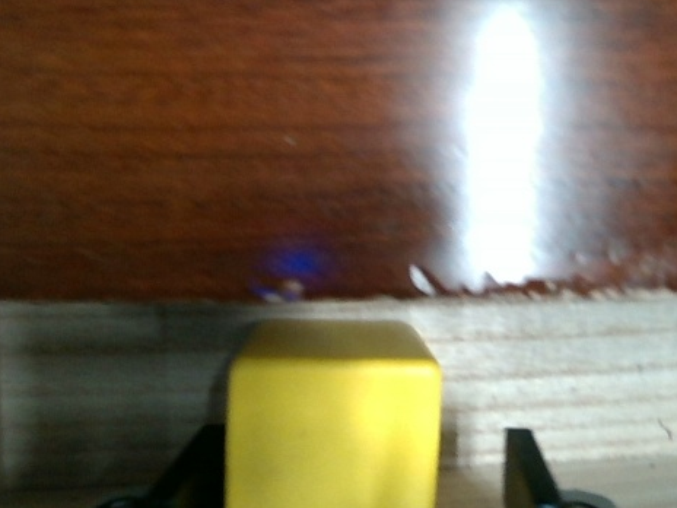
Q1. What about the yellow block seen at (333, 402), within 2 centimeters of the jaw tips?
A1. No.

